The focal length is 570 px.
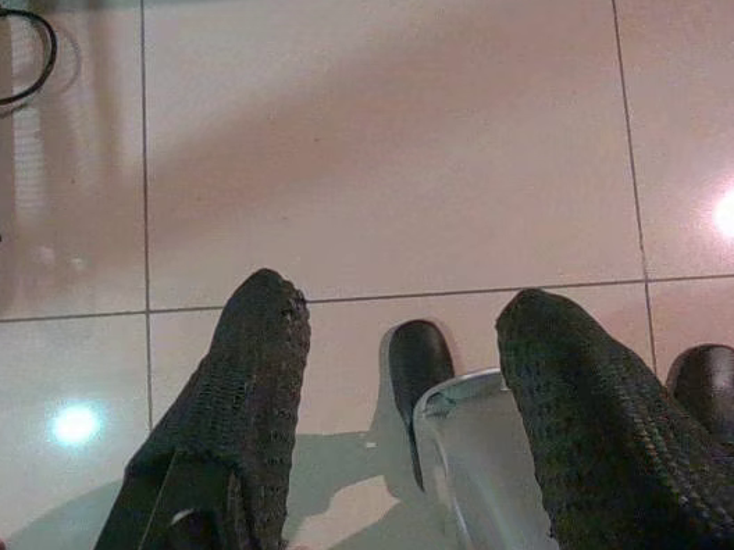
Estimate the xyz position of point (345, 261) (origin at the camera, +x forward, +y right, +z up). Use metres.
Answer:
(0.663, -0.026, 0.015)

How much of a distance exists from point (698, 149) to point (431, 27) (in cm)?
35.0

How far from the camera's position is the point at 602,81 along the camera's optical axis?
0.681 meters

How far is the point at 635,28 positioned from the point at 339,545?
27.75 inches

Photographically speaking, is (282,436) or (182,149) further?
(182,149)

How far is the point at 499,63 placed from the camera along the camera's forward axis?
2.247 ft

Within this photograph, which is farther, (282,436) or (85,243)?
(85,243)

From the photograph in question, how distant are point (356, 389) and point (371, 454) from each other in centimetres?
7.6

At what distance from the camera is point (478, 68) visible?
2.245 feet

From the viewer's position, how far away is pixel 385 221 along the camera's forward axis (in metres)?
0.667

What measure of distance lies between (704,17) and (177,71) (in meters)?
0.640

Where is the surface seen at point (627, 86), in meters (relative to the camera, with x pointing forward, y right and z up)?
(0.680, 0.311, 0.225)

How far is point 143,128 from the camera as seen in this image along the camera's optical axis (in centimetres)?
67.9

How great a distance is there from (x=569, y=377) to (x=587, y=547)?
22 mm

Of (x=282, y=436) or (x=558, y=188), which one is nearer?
(x=282, y=436)

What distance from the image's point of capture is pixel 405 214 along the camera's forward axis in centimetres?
66.7

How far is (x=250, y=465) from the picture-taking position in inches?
2.50

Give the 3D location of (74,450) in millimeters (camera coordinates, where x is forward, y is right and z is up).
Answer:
(642, -340, -204)

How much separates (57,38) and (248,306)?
75.7 centimetres

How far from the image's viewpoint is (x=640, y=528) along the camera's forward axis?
62mm

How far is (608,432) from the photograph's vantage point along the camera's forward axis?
68 millimetres
